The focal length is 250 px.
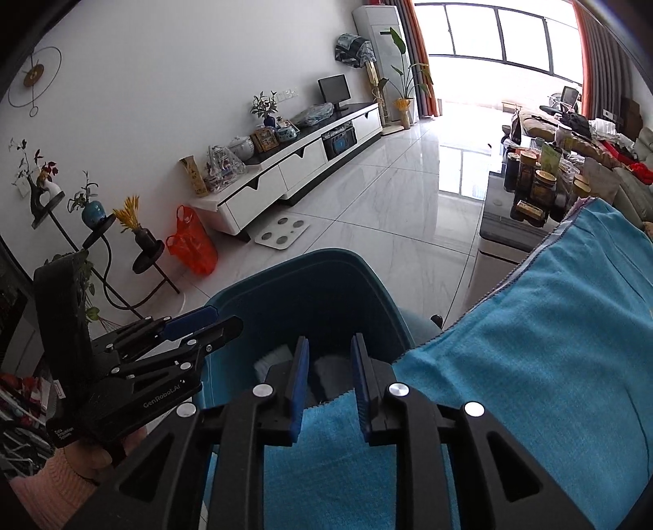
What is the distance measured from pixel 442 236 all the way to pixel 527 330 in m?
1.212

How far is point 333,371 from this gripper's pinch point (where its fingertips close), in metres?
0.197

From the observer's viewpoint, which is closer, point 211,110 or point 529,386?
point 529,386

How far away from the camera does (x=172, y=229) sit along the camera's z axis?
1.372m

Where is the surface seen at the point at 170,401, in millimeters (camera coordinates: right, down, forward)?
(-86, 65, 105)

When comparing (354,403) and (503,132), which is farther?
(503,132)

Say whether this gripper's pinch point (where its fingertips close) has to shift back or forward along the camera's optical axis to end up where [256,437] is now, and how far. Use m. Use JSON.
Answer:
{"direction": "back", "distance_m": 0.069}

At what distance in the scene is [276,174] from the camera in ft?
4.975

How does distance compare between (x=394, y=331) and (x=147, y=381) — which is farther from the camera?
(x=394, y=331)

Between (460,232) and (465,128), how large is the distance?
2.157 m

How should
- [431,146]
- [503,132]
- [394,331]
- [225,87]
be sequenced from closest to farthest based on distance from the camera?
[394,331], [503,132], [225,87], [431,146]

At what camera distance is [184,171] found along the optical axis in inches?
51.13

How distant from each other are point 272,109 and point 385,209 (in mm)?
1179

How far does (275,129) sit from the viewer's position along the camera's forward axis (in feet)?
5.155

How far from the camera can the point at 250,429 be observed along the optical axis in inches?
2.37

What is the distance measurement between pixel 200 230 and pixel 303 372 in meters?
1.546

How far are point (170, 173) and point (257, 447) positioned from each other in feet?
5.533

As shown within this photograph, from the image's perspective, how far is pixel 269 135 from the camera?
1529mm

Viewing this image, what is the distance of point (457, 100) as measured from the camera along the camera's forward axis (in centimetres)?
301.6

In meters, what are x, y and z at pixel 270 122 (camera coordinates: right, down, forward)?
(-0.437, -1.203, 1.572)

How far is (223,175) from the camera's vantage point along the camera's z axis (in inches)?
54.15

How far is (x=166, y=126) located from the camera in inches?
42.42

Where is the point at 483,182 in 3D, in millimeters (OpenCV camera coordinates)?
(1126, -733, 1474)

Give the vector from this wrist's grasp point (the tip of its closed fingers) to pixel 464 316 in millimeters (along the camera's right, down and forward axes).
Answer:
(83, -15, 9)

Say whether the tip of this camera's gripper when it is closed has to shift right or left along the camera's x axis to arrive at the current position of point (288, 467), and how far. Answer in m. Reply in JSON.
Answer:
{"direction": "left", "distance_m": 0.021}

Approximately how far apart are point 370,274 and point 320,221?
1320 mm

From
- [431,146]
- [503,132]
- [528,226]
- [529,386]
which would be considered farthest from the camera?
[431,146]
